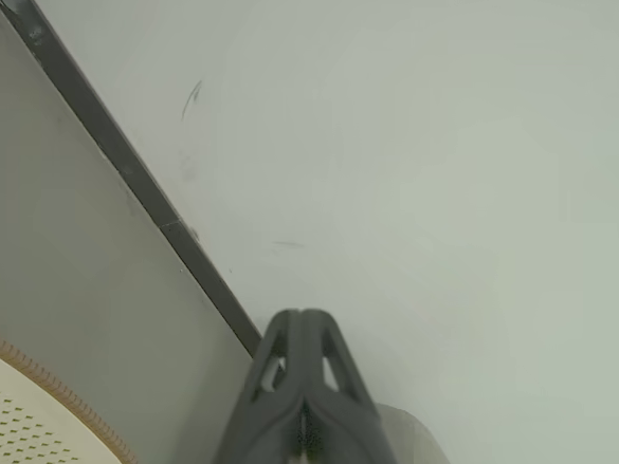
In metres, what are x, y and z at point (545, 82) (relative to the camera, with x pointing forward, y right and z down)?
(0.666, 0.300, -0.188)

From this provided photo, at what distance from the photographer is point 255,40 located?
698 mm

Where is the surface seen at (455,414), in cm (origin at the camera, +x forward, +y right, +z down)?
(102.3, 30.4, 37.8)

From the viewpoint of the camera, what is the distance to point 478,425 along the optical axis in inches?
40.52

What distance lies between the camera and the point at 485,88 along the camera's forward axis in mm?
682

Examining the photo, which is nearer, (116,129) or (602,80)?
(602,80)

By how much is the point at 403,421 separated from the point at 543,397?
0.36m

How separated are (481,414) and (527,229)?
1.460ft

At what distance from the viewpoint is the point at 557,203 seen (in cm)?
74.5

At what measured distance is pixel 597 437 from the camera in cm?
98.8

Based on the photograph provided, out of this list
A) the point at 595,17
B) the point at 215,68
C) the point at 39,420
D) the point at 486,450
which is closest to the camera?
the point at 39,420

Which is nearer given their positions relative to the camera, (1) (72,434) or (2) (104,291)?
(1) (72,434)

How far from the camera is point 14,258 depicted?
2.031 feet

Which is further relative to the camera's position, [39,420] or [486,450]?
[486,450]

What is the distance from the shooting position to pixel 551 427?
99.9 centimetres

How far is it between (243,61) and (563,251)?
21.49 inches

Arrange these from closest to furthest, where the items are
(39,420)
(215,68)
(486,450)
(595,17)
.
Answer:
(39,420) → (595,17) → (215,68) → (486,450)

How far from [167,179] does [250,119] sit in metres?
0.18

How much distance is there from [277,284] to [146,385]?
285mm

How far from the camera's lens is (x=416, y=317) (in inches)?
35.61

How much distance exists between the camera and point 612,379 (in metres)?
0.90

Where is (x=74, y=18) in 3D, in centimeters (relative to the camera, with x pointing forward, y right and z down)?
(71.9, -31.5, -28.7)

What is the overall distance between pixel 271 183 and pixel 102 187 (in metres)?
0.26
